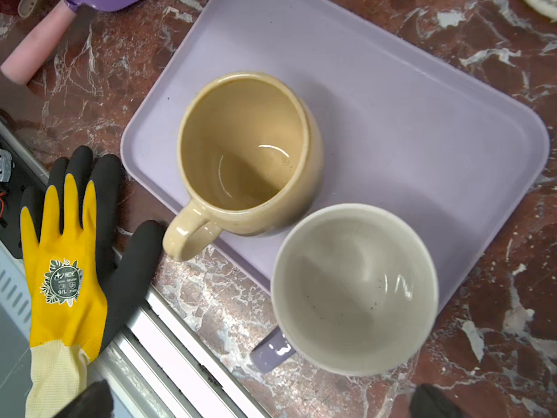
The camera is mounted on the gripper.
Relative to the camera, the tray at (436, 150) sits at a depth of 24.4 cm.
The displacement from the fingertips to the cream-yellow cup in the end-effector frame is 0.1 cm left, 2.4 cm up and 19.3 cm forward.
Measured left/right from the fingertips, the tray sits 14.8 cm right.
Judging by the wrist camera, the tool tip reaches alignment with the tray by moving up.
